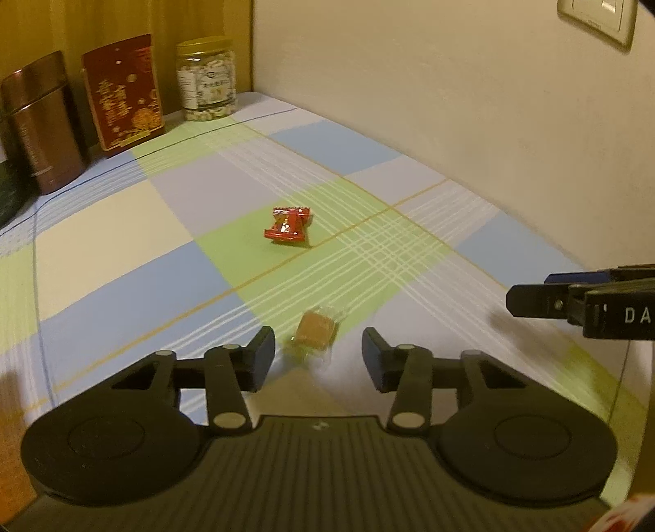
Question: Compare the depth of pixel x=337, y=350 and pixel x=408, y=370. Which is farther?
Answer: pixel x=337, y=350

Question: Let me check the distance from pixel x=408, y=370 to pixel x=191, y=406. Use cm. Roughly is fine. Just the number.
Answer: 14

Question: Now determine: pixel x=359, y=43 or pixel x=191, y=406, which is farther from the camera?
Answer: pixel x=359, y=43

